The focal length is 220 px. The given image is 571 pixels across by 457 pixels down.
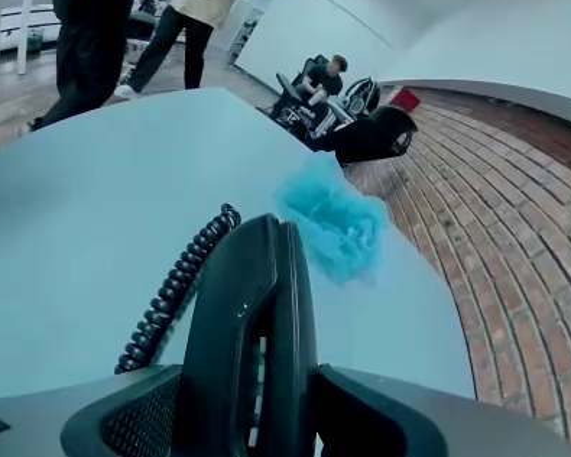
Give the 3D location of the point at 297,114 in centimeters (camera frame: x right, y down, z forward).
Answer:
(8.3, -70.1, 130.6)

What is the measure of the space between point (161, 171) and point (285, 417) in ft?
0.657

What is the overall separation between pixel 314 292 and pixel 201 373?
0.128 m

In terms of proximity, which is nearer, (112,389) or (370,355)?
(112,389)

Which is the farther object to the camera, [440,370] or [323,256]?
[440,370]

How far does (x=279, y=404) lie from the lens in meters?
0.077

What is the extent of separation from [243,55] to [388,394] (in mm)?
4970

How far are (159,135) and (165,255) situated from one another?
0.147 m

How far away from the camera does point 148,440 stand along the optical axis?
52 mm

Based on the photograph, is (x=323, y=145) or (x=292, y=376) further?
(x=323, y=145)

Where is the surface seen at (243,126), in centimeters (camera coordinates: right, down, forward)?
(-6.3, -16.4, 33.3)

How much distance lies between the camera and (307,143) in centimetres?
114.5

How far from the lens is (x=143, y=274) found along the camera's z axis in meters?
0.114

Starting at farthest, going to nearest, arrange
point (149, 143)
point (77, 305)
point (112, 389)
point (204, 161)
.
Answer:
point (204, 161)
point (149, 143)
point (77, 305)
point (112, 389)

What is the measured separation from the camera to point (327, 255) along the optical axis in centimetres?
21.6

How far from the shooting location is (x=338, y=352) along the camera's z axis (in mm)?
169

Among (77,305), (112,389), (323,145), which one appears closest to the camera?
(112,389)

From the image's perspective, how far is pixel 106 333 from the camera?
3.22 inches

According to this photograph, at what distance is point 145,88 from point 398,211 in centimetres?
227.8

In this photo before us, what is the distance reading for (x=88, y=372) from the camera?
65mm

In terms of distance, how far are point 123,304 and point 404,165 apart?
4.875 ft

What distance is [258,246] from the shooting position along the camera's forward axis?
0.382ft

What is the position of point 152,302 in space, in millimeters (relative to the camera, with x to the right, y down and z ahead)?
(-76, 42, 106)
